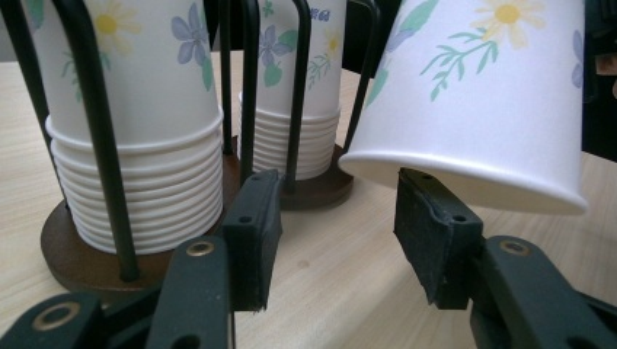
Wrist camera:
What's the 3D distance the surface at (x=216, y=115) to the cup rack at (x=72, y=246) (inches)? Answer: 4 inches
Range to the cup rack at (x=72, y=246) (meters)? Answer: 0.15 meters
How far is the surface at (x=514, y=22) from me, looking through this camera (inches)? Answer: 4 inches
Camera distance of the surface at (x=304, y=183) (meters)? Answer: 0.22 meters
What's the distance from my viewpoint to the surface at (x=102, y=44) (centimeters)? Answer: 10 centimeters
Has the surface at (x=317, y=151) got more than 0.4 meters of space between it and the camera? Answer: No
